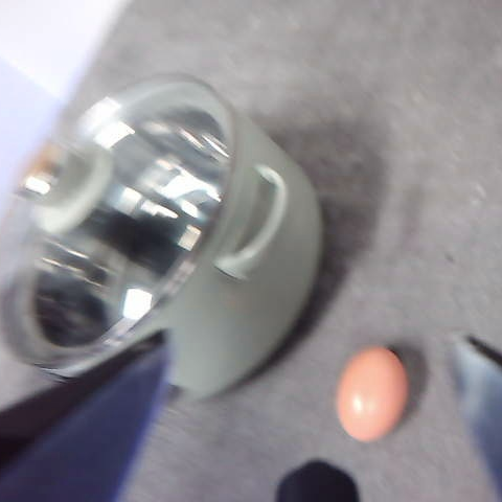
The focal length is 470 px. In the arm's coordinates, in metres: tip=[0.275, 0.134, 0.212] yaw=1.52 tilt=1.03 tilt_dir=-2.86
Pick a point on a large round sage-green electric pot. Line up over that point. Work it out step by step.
Large round sage-green electric pot: at (166, 217)
Where the gripper would land: (465, 456)
Error right in the picture ≈ -0.229 m
Error up in the picture ≈ 0.217 m
Picture right, in the arm's axes = (cos(yaw), sin(yaw)) = (cos(1.52), sin(1.52)) = (0.051, 0.999)
Picture up, in the arm's axes = (-sin(yaw), cos(yaw)) = (-0.999, 0.051)
Move = error right × picture right + error up × picture up = -0.229 × (0.051, 0.999) + 0.217 × (-0.999, 0.051) = (-0.228, -0.218) m
New position = tip + move = (0.275, 0.134) + (-0.228, -0.218) = (0.047, -0.084) m
Distance to move = √((-0.228)² + (-0.218)²) = 0.315 m
Already lined up (within 0.02 m)? 0.315 ≥ 0.02, so no
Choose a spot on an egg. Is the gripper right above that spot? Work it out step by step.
Egg: at (372, 389)
Where the gripper would land: (465, 456)
Error right in the picture ≈ -0.043 m
Error up in the picture ≈ 0.037 m
Picture right, in the arm's axes = (cos(yaw), sin(yaw)) = (cos(1.52), sin(1.52)) = (0.051, 0.999)
Picture up, in the arm's axes = (-sin(yaw), cos(yaw)) = (-0.999, 0.051)
Move = error right × picture right + error up × picture up = -0.043 × (0.051, 0.999) + 0.037 × (-0.999, 0.051) = (-0.039, -0.041) m
New position = tip + move = (0.275, 0.134) + (-0.039, -0.041) = (0.236, 0.093) m
Distance to move = √((-0.039)² + (-0.041)²) = 0.057 m
Lined up (within 0.02 m)? 0.057 ≥ 0.02, so no
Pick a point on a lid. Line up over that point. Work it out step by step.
Lid: at (152, 161)
Where the gripper would land: (465, 456)
Error right in the picture ≈ -0.214 m
Error up in the picture ≈ 0.244 m
Picture right, in the arm's axes = (cos(yaw), sin(yaw)) = (cos(1.52), sin(1.52)) = (0.051, 0.999)
Picture up, in the arm's axes = (-sin(yaw), cos(yaw)) = (-0.999, 0.051)
Move = error right × picture right + error up × picture up = -0.214 × (0.051, 0.999) + 0.244 × (-0.999, 0.051) = (-0.255, -0.201) m
New position = tip + move = (0.275, 0.134) + (-0.255, -0.201) = (0.020, -0.067) m
Distance to move = √((-0.255)² + (-0.201)²) = 0.325 m
Already lined up (within 0.02 m)? 0.325 ≥ 0.02, so no
